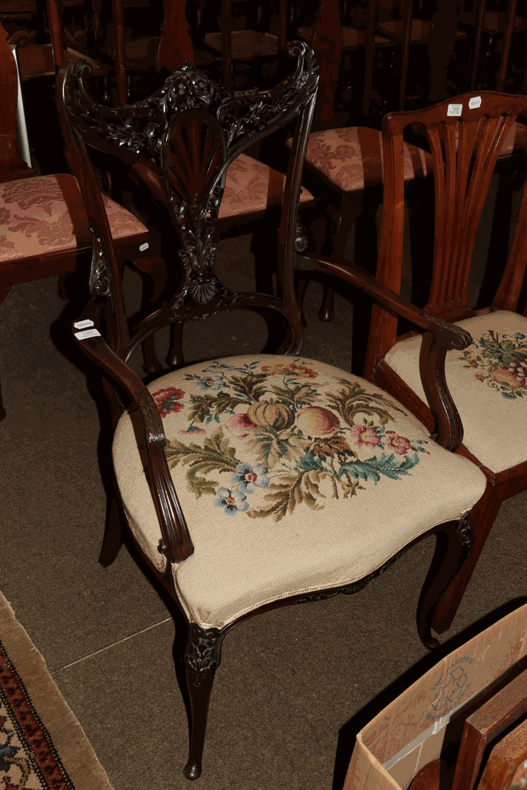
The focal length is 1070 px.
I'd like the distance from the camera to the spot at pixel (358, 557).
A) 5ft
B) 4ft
A
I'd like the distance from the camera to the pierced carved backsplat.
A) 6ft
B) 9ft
A
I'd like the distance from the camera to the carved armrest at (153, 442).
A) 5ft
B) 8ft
A
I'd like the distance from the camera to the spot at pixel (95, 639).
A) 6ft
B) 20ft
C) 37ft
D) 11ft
A
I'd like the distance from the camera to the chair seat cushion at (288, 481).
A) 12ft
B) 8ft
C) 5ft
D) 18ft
C
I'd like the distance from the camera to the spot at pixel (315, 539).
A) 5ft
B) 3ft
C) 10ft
A
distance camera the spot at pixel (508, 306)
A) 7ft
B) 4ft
A
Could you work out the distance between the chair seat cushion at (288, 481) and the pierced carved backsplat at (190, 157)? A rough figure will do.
2ft
